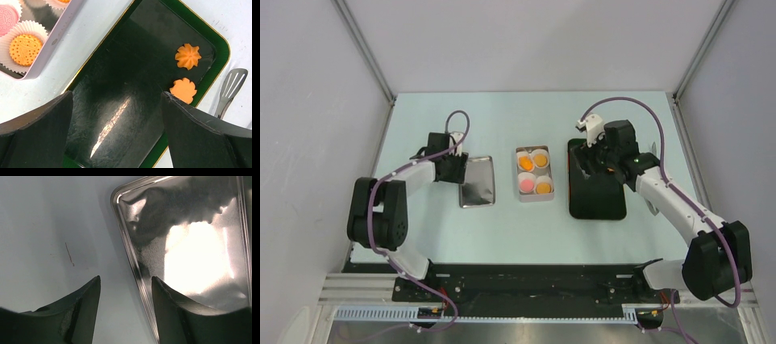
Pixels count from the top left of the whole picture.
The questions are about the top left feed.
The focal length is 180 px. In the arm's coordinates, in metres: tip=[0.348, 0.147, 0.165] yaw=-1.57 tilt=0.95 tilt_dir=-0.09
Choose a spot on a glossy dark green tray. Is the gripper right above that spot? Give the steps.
Glossy dark green tray: pixel (120, 78)
Going straight down, the gripper lands at: (106, 90)
Offset right in the image ≈ 0.022 m
Offset up in the image ≈ 0.019 m
Image right, in the arm's axes = (cos(yaw), sin(yaw)) = (cos(-1.57), sin(-1.57)) = (0.001, -1.000)
Image up, in the arm's axes = (-sin(yaw), cos(yaw)) = (1.000, 0.001)
Move = offset right * image right + offset up * image up = 0.022 * (0.001, -1.000) + 0.019 * (1.000, 0.001) = (0.019, -0.022) m
Goal = tip + move = (0.348, 0.147) + (0.019, -0.022) = (0.367, 0.125) m
Distance to move = sqrt(0.019^2 + (-0.022)^2) = 0.029 m
Lined up (within 0.02 m)? 0.029 >= 0.02, so no
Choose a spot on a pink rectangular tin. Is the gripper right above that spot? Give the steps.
Pink rectangular tin: pixel (57, 33)
Going straight down, the gripper lands at: (106, 90)
Offset right in the image ≈ -0.071 m
Offset up in the image ≈ 0.082 m
Image right, in the arm's axes = (cos(yaw), sin(yaw)) = (cos(-1.57), sin(-1.57)) = (0.001, -1.000)
Image up, in the arm's axes = (-sin(yaw), cos(yaw)) = (1.000, 0.001)
Move = offset right * image right + offset up * image up = -0.071 * (0.001, -1.000) + 0.082 * (1.000, 0.001) = (0.082, 0.071) m
Goal = tip + move = (0.348, 0.147) + (0.082, 0.071) = (0.430, 0.218) m
Distance to move = sqrt(0.082^2 + 0.071^2) = 0.108 m
Lined up (within 0.02 m)? 0.108 >= 0.02, so no
